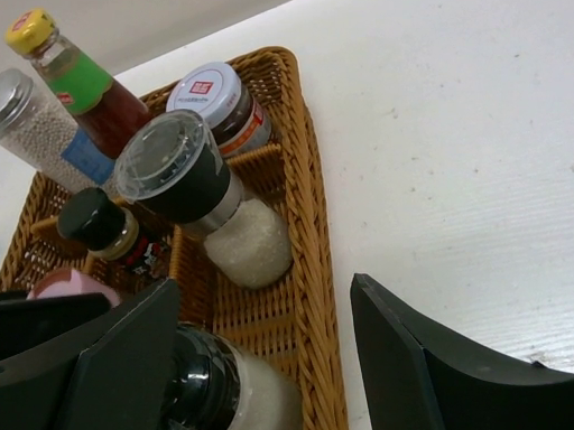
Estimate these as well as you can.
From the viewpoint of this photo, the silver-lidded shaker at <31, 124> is 35.1 cm away.
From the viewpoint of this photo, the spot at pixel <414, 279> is 29.6 cm away.
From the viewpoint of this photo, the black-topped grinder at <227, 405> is 18.5 cm away.
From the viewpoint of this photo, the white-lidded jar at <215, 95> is 31.7 cm away.
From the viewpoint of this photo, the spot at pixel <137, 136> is 26.4 cm away.
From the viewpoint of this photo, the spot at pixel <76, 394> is 7.4 cm away.
